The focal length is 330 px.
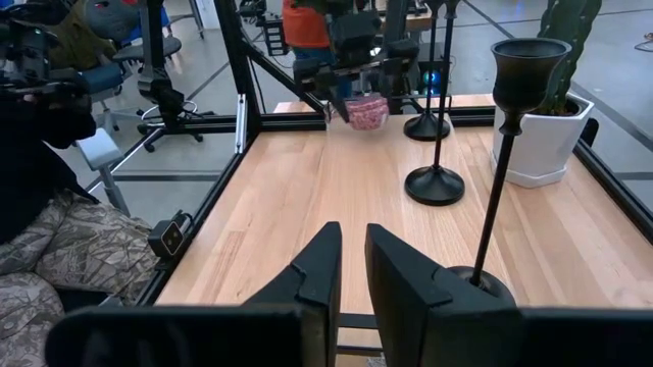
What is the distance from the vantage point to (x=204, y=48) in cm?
454.6

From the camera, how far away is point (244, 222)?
600 millimetres

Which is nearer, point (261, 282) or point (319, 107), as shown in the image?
point (261, 282)

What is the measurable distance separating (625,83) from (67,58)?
445.4 centimetres

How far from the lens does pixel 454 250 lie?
317 millimetres

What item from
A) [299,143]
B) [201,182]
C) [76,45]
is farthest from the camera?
[76,45]

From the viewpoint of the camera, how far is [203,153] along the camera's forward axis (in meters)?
2.533

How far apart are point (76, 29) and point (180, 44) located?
0.718 meters

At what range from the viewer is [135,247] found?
669 millimetres

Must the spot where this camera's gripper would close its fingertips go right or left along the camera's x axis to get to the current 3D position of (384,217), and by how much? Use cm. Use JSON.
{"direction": "right", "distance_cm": 5.4}

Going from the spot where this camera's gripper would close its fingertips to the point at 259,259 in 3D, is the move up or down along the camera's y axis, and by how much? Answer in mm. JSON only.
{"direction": "down", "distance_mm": 105}

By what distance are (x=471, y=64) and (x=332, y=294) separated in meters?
3.816

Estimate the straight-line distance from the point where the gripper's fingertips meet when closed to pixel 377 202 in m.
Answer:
0.281

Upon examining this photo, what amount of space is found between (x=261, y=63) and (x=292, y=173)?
0.926 feet

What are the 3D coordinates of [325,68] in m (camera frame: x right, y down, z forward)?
(0.001, -0.167, 0.488)

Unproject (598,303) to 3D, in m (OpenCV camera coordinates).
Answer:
(0.341, 0.152, 0.408)

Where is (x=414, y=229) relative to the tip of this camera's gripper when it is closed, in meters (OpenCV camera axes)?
(0.083, 0.032, 0.236)

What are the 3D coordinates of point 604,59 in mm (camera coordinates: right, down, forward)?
(2675, -1172, 3138)

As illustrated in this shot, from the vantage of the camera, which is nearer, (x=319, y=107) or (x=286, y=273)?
(x=286, y=273)

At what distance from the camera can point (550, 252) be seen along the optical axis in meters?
0.478

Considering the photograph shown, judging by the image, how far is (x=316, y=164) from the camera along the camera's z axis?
72.8 cm

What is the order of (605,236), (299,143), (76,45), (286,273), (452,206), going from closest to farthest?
1. (286,273)
2. (452,206)
3. (605,236)
4. (299,143)
5. (76,45)

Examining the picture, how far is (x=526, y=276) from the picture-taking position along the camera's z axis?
45.0 cm

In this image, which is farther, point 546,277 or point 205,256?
point 205,256

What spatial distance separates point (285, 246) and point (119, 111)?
320.1cm

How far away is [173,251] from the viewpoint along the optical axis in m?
0.534

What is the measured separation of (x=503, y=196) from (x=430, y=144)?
214 mm
